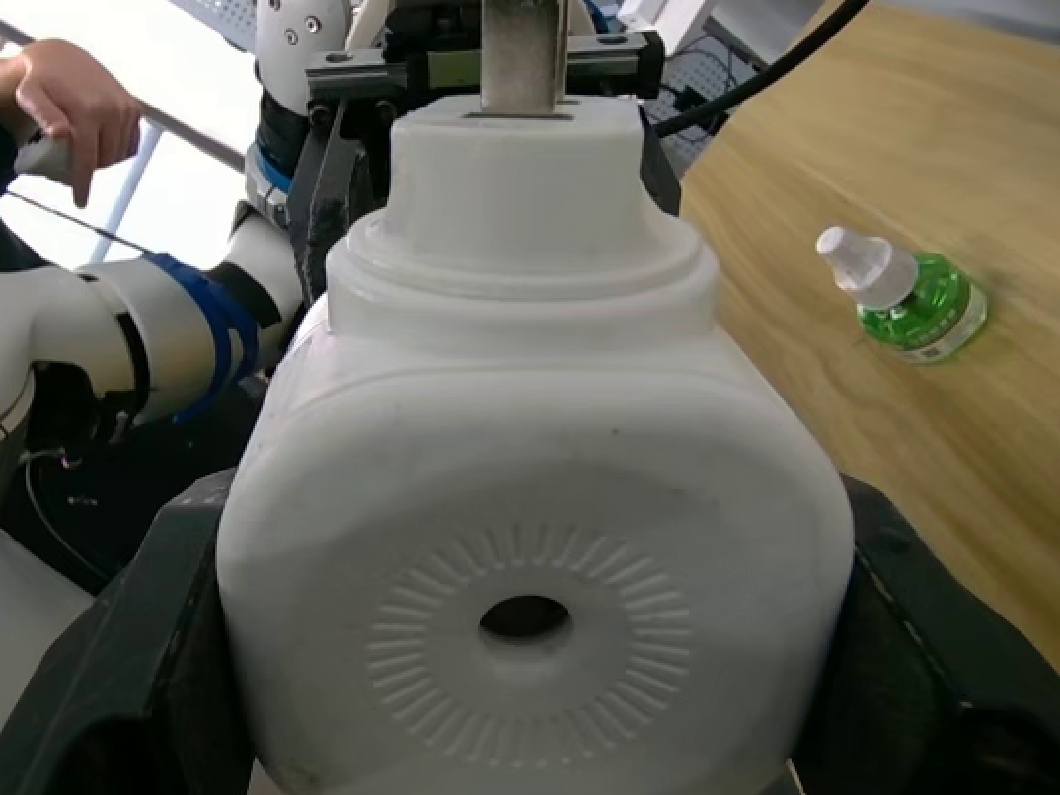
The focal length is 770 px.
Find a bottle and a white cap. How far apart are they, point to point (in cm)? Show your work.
Bottle: pixel (920, 306), depth ≈ 34.2 cm
White cap: pixel (877, 271), depth ≈ 33.5 cm
Gap in the image plane ≈ 2.8 cm
Depth gap = 34.2 − 33.5 = 0.7 cm
Distance = √(gap in the image plane² + depth gap²) = √(2.8² + 0.7²) = 2.9 cm
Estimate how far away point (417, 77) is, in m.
0.17
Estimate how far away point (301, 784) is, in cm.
7.8
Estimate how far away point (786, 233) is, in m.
0.49
